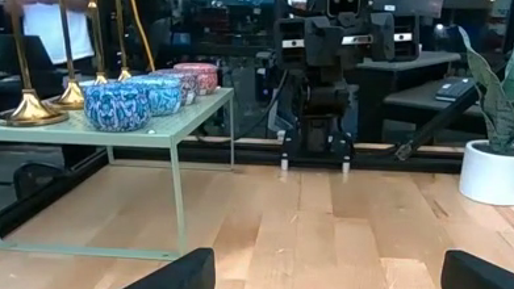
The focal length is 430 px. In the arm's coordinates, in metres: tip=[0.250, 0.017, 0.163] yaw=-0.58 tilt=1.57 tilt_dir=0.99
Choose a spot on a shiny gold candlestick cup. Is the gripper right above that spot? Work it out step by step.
Shiny gold candlestick cup: at (30, 114)
Spot straight below the gripper: below the image
Offset right in the image: about -0.269 m
Offset up in the image: about 0.329 m
Image right, in the arm's axes = (cos(yaw), sin(yaw)) = (cos(-0.58), sin(-0.58)) = (0.836, -0.548)
Image up, in the arm's axes = (-sin(yaw), cos(yaw)) = (0.548, 0.836)
Move = offset right * image right + offset up * image up = -0.269 * (0.836, -0.548) + 0.329 * (0.548, 0.836) = (-0.045, 0.422) m
Goal = tip + move = (0.250, 0.017) + (-0.045, 0.422) = (0.205, 0.439) m
Distance to move = sqrt((-0.045)^2 + 0.422^2) = 0.424 m
Lined up (within 0.02 m)? 0.424 >= 0.02, so no
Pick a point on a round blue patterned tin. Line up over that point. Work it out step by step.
Round blue patterned tin: at (116, 99)
Spot straight below the gripper: below the image
Offset right in the image: about -0.175 m
Offset up in the image: about 0.313 m
Image right, in the arm's axes = (cos(yaw), sin(yaw)) = (cos(-0.58), sin(-0.58)) = (0.836, -0.548)
Image up, in the arm's axes = (-sin(yaw), cos(yaw)) = (0.548, 0.836)
Move = offset right * image right + offset up * image up = -0.175 * (0.836, -0.548) + 0.313 * (0.548, 0.836) = (0.025, 0.358) m
Goal = tip + move = (0.250, 0.017) + (0.025, 0.358) = (0.275, 0.375) m
Distance to move = sqrt(0.025^2 + 0.358^2) = 0.359 m
Lined up to begin with (within 0.02 m)? 0.359 >= 0.02, so no
